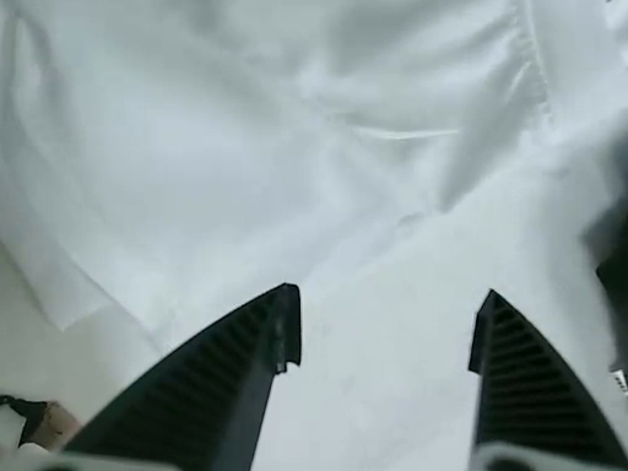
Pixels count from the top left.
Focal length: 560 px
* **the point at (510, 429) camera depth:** 86 millimeters
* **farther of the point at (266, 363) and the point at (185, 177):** the point at (185, 177)
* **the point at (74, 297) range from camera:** 186 millimeters
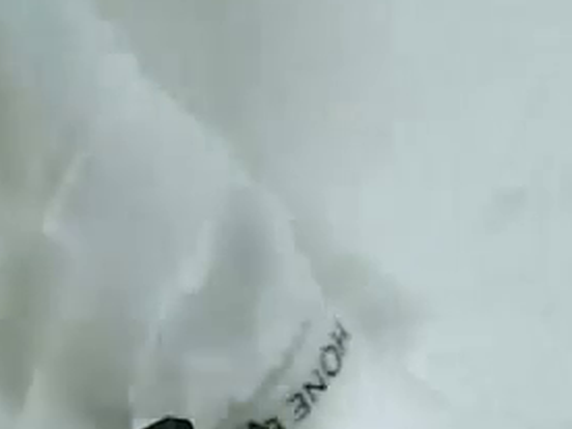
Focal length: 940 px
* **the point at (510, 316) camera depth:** 149 millimeters
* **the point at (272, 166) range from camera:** 139 millimeters
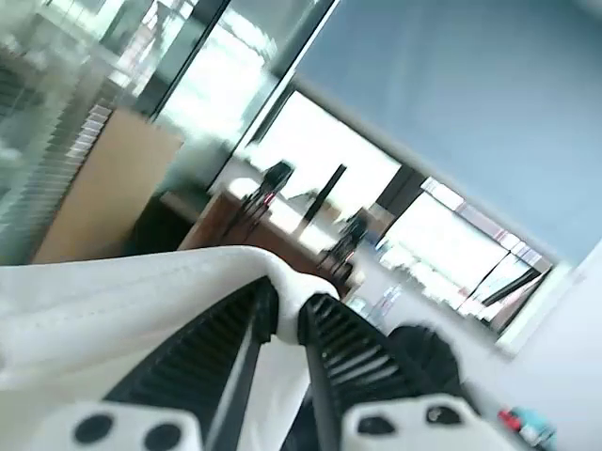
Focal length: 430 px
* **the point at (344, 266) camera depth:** 1542 millimeters
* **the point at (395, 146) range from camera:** 2530 millimeters
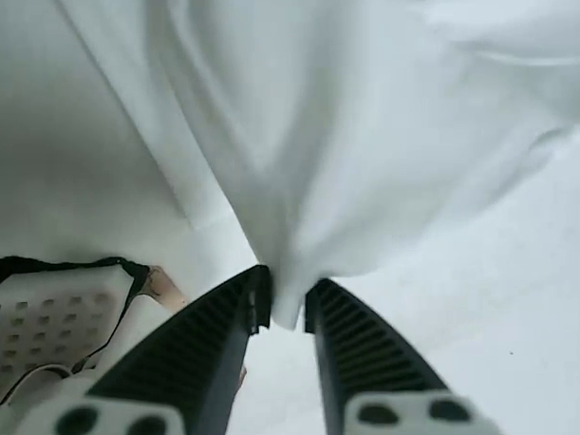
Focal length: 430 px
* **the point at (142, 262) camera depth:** 178 millimeters
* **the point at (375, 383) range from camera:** 87 millimeters
